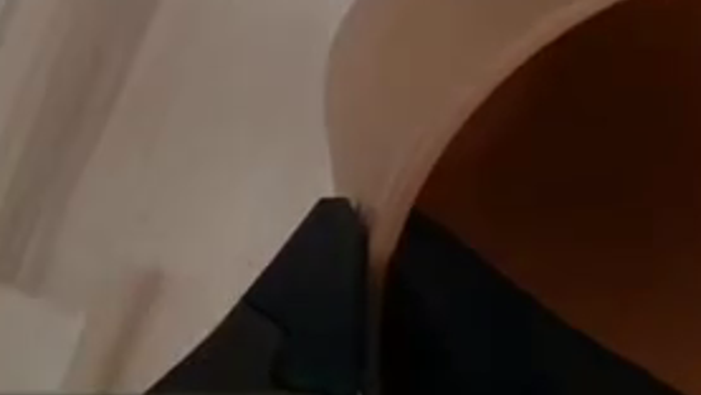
Input: What's the depth of the surface at (x=92, y=277) in this frame? Measure in cm. Return JSON.
Output: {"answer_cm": 31.8}
Input: What's the depth of the surface at (x=646, y=345) in this frame? Measure in cm. Return JSON.
Output: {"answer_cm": 15.4}
Input: What's the depth of the surface at (x=608, y=193) in this frame? Measure in cm. Return JSON.
Output: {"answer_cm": 17.1}
Input: What's the depth of the surface at (x=54, y=338) in this frame? Measure in cm. Return JSON.
Output: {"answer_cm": 31.9}
